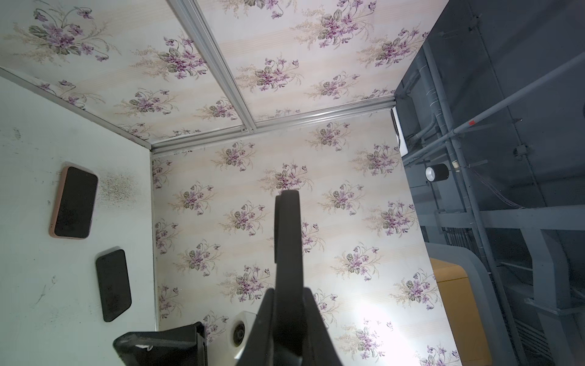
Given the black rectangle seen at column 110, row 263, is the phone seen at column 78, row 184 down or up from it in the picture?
up
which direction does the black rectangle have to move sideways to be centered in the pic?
right
